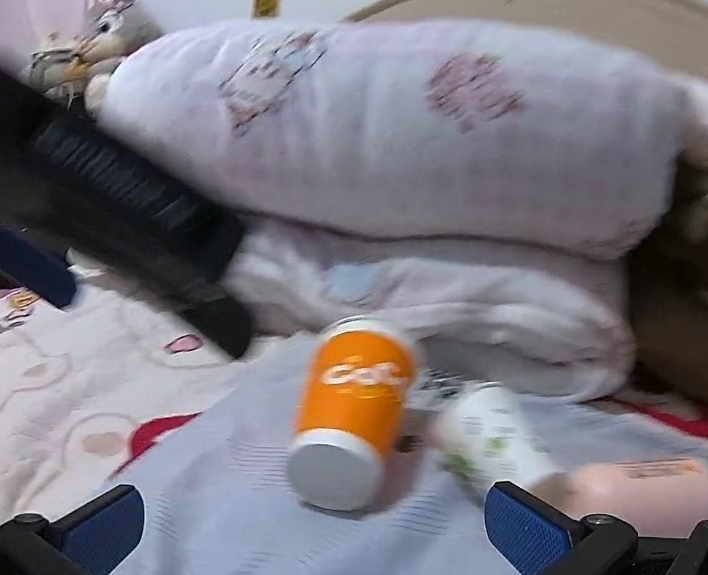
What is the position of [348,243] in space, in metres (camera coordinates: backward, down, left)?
(-0.549, -0.045, 0.005)

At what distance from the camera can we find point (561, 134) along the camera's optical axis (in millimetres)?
408

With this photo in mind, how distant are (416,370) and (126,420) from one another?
0.809ft

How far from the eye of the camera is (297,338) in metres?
0.541

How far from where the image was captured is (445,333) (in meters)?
0.487

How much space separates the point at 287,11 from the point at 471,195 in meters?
0.925

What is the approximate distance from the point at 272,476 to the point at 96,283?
432mm

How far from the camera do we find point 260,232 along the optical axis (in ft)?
1.813

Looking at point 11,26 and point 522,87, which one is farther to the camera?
point 11,26

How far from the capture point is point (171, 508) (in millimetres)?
302

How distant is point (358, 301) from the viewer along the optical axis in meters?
0.514

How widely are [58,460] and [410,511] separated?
0.272 meters

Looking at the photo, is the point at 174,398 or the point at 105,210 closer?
the point at 105,210

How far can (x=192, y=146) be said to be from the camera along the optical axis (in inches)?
20.58

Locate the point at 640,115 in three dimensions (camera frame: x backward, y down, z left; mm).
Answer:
(-392, -154, -243)

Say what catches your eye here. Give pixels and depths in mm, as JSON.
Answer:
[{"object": "white cup", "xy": [496, 441], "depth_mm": 315}, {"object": "orange cup", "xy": [357, 409], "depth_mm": 329}, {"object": "plush toy", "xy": [107, 16], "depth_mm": 1126}]

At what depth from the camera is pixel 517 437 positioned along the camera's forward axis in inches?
12.39

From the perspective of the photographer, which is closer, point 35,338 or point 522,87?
point 522,87
